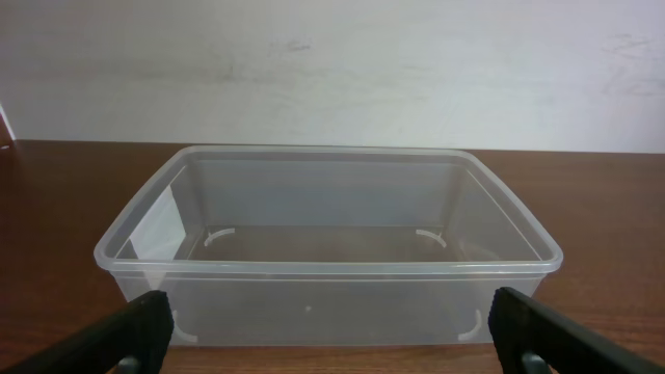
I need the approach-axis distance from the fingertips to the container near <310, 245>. 9.7in.
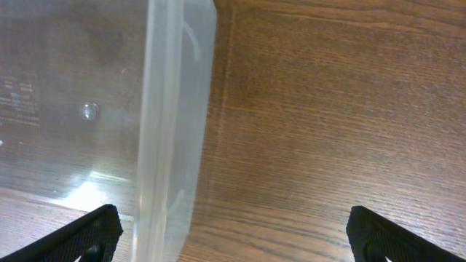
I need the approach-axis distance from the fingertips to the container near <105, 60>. 4.0in.
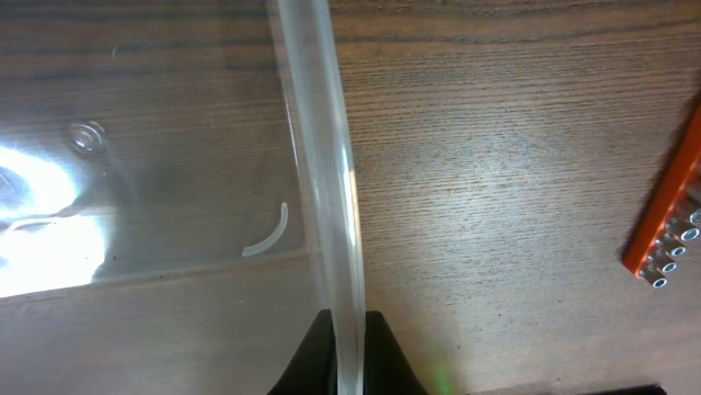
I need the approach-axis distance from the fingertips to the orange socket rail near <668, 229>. 4.1in.
